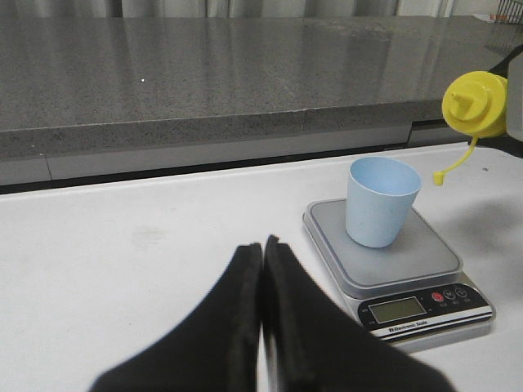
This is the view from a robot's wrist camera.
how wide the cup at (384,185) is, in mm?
64 mm.
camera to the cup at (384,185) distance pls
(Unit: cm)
46 cm.
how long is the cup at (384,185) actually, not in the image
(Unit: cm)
10 cm.
